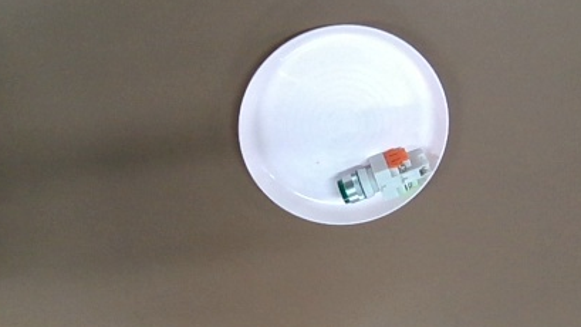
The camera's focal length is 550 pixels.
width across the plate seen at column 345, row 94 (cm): 18.5
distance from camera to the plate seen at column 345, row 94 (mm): 481
